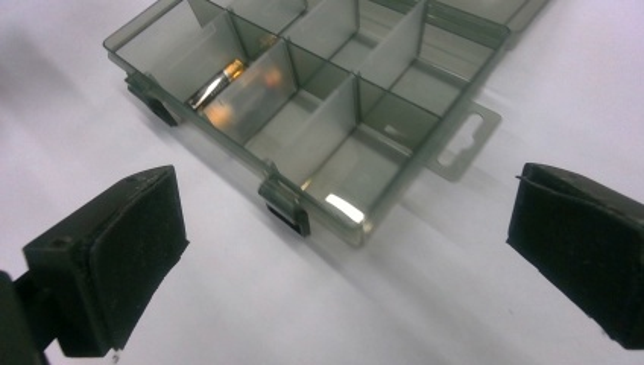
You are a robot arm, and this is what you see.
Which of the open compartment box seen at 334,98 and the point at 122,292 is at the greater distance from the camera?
the open compartment box seen at 334,98
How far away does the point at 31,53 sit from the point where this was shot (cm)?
27.7 centimetres
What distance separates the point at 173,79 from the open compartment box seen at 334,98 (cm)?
10.2 centimetres
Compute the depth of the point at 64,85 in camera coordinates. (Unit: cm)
25.2 centimetres
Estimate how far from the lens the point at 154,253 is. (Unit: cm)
7.3 centimetres
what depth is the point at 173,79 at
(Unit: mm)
194 millimetres
